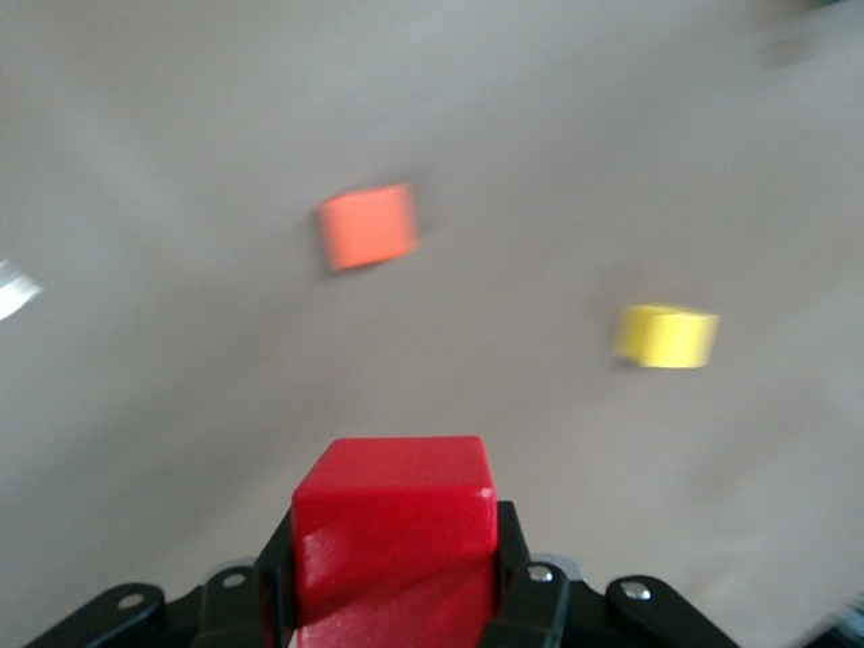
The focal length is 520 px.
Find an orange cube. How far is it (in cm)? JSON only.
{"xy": [367, 223], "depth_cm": 38.7}
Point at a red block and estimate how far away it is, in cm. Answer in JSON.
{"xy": [394, 516], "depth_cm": 12.5}
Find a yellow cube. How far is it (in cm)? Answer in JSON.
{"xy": [667, 336], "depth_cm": 48.9}
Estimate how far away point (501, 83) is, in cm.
43.9
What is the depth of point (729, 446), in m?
0.617
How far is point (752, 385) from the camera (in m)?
0.607
